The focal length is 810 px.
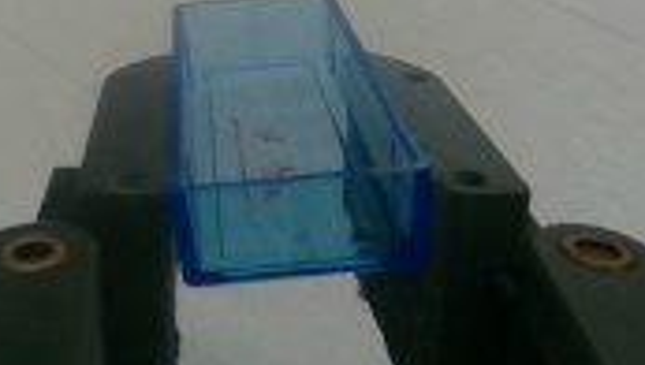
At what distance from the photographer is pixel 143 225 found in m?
0.075

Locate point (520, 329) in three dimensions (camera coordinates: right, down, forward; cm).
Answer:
(1.7, 1.3, 7.7)

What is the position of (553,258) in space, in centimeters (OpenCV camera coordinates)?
(1.9, 0.6, 7.4)

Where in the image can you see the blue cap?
[296, 135]

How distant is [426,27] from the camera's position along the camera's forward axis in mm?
218

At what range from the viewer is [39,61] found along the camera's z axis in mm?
216

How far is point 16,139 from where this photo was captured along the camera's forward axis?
0.671 feet

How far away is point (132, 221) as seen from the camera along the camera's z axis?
0.075m

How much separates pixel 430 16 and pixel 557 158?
0.050 meters

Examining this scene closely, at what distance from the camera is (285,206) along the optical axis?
79 millimetres

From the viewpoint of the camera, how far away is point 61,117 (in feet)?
0.681

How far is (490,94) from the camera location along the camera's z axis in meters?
0.208

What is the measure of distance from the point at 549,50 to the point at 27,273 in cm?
17.3

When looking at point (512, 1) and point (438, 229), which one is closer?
point (438, 229)

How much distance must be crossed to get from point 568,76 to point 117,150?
0.153 metres

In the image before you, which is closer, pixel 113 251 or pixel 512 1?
pixel 113 251

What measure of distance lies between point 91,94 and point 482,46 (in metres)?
0.103
